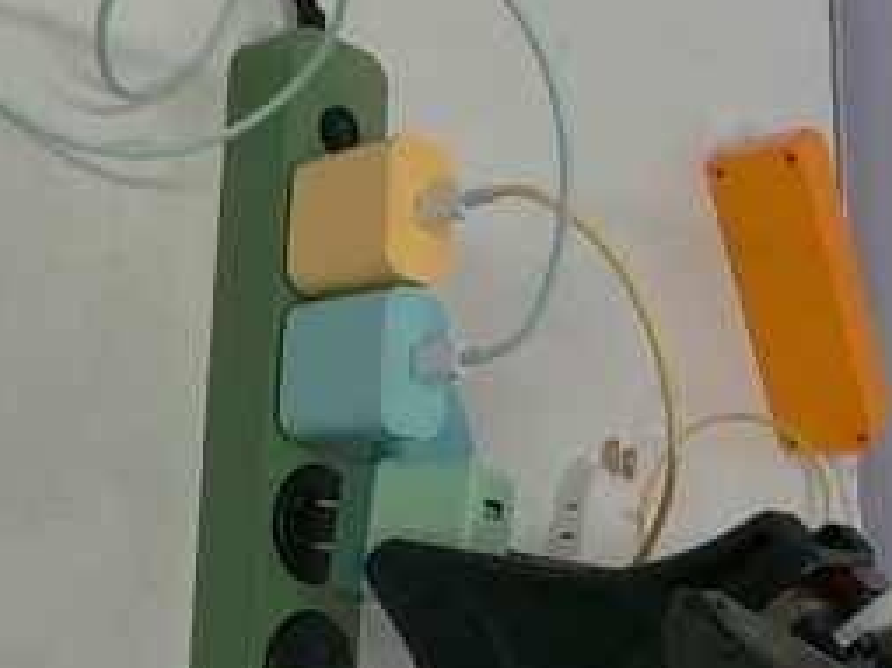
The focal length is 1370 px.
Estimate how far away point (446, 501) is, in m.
0.380
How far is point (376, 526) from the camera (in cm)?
39.2
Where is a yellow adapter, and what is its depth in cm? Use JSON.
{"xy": [362, 232], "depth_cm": 39.0}
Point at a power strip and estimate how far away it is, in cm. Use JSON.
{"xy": [274, 631], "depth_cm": 40.7}
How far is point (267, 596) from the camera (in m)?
0.406
